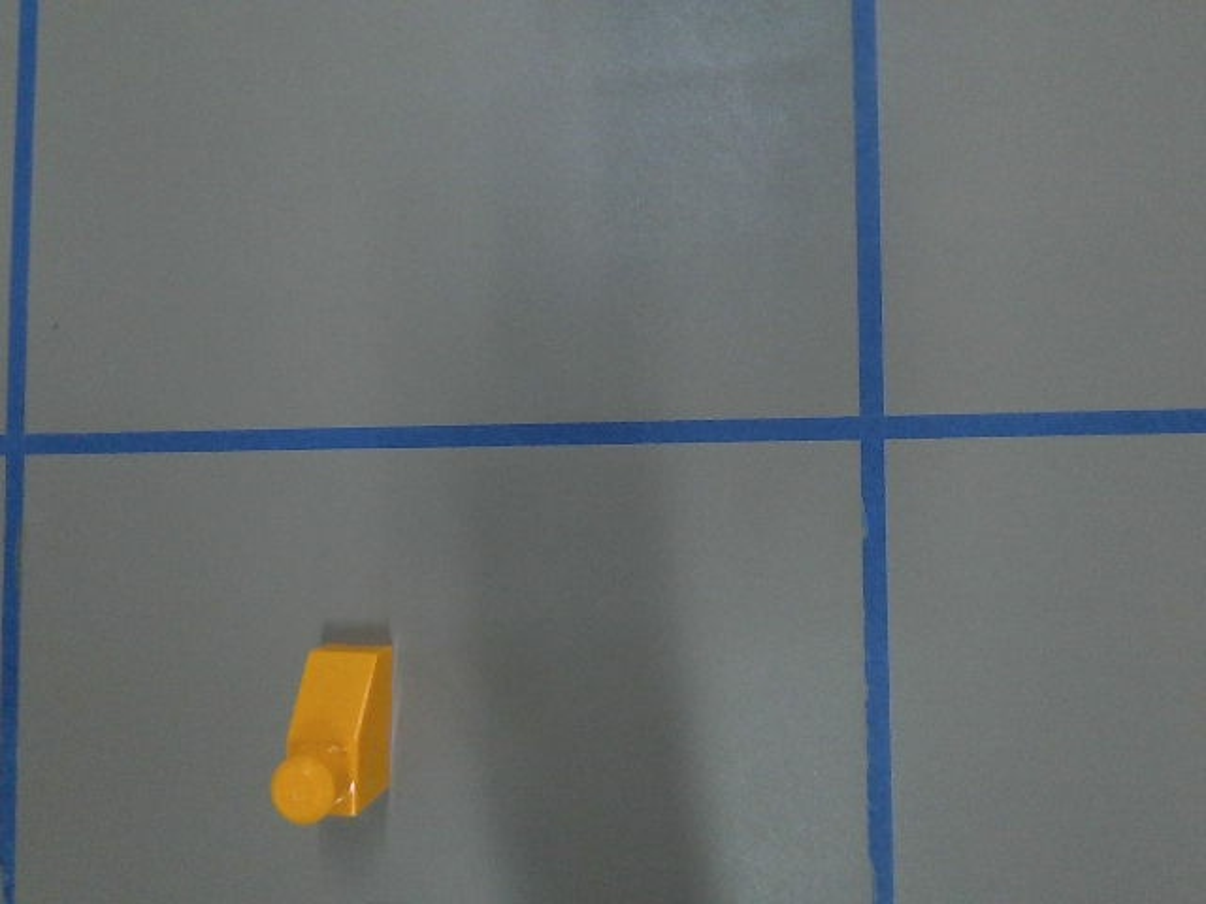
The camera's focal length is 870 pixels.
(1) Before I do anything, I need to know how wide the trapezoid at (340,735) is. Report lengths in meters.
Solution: 0.044m
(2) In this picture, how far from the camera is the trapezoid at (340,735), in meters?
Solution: 0.357m
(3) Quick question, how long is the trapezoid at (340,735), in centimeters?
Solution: 7.2cm
